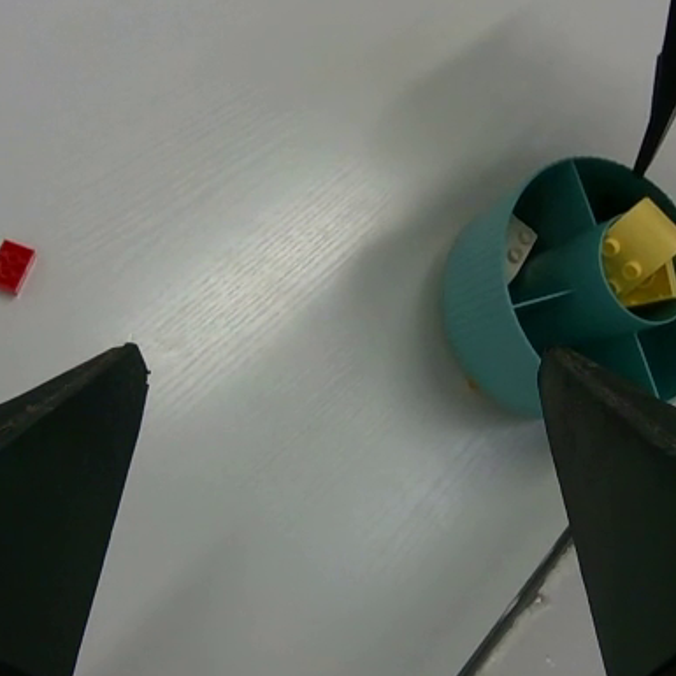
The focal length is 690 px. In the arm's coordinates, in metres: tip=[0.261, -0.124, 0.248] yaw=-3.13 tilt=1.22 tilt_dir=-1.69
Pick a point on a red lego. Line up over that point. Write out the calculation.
Red lego: at (14, 260)
Spot straight below the gripper: (205, 451)
Offset right in the picture ≈ -0.104 m
Offset up in the picture ≈ 0.092 m
Picture right, in the arm's axes = (cos(yaw), sin(yaw)) = (cos(-3.13), sin(-3.13)) = (-1.000, -0.012)
Picture up, in the arm's axes = (-sin(yaw), cos(yaw)) = (0.012, -1.000)
Move = offset right * picture right + offset up * picture up = -0.104 * (-1.000, -0.012) + 0.092 * (0.012, -1.000) = (0.105, -0.091) m
New position = tip + move = (0.261, -0.124) + (0.105, -0.091) = (0.366, -0.215) m
Length of the move = sqrt(0.105^2 + (-0.091)^2) = 0.139 m
Lined up to begin with (within 0.02 m)? 0.139 >= 0.02, so no
